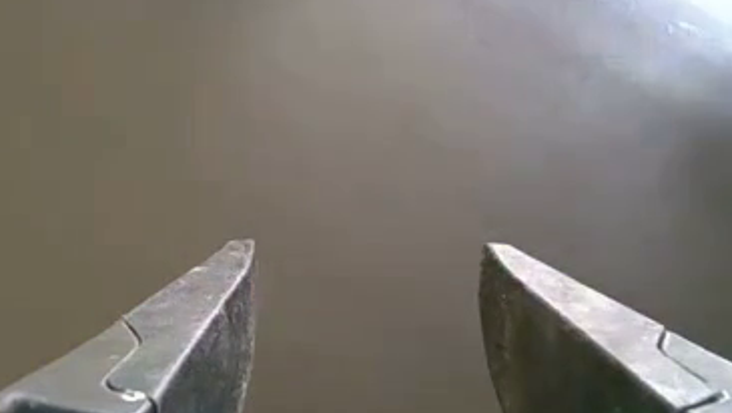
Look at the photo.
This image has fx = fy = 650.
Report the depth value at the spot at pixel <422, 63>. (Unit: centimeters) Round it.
Roughly 32 centimeters
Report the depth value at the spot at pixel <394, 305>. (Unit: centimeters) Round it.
Roughly 27 centimeters
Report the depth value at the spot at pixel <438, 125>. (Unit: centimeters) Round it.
Roughly 31 centimeters
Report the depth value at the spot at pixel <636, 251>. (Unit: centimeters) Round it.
Roughly 31 centimeters
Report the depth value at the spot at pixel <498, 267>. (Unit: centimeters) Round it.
Roughly 10 centimeters
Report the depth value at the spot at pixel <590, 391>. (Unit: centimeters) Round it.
Roughly 7 centimeters
